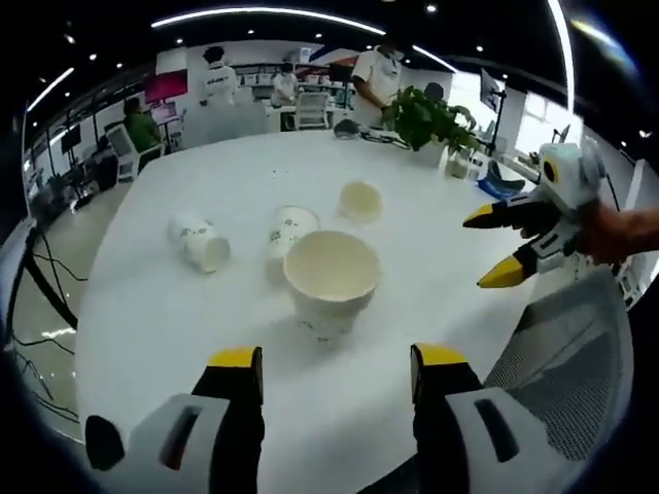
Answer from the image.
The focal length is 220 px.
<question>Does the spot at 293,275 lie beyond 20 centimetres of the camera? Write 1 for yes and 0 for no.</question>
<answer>0</answer>
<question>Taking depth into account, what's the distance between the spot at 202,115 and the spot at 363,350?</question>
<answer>114.0 centimetres</answer>
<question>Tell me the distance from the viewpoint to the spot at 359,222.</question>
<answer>39.0 centimetres</answer>
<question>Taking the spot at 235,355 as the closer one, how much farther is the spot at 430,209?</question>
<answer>37.6 centimetres</answer>
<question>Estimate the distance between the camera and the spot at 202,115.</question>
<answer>76.3 centimetres</answer>
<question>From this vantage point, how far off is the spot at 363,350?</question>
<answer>21.0 centimetres</answer>
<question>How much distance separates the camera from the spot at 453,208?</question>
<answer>48.8 centimetres</answer>
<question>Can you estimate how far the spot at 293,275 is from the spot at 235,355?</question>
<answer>7.2 centimetres</answer>
